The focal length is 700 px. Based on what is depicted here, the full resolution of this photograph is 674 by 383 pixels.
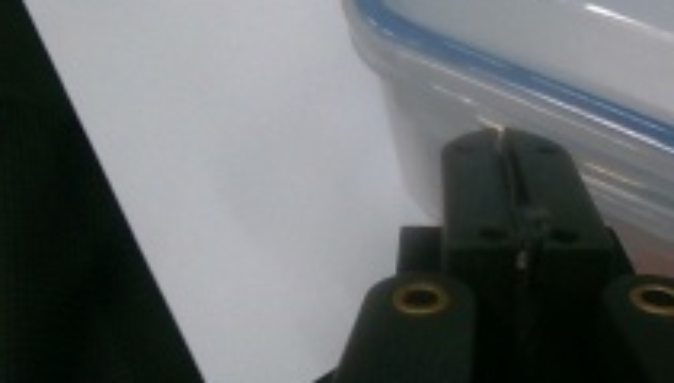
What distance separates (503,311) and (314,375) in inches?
3.30

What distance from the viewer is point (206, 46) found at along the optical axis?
0.698 ft

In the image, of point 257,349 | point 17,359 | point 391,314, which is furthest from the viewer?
point 17,359

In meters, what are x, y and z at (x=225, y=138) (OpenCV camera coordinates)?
(-0.029, -0.014, 0.193)

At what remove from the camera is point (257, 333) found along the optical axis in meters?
0.16

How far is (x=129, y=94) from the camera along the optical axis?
0.678 feet

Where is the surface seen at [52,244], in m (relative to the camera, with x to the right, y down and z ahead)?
(-0.073, 0.013, 0.191)

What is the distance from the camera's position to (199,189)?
18.5 cm

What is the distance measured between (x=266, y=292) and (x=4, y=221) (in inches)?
3.14

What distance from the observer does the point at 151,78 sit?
209 millimetres

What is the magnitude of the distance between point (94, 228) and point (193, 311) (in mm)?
42

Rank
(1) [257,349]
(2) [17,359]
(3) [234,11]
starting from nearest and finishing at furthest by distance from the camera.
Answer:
(1) [257,349], (2) [17,359], (3) [234,11]

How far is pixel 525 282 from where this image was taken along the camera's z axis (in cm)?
7.8

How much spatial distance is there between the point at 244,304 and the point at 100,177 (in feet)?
0.20

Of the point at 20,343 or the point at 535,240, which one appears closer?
the point at 535,240

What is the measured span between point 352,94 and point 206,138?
0.04 meters

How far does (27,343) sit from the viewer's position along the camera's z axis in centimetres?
18.4

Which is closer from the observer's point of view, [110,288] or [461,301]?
[461,301]

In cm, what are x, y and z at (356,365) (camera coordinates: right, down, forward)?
(0.2, 1.6, 6.5)

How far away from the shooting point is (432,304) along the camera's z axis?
76 mm

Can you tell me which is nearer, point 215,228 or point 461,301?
point 461,301

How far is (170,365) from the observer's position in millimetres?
170

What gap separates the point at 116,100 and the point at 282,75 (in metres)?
0.05
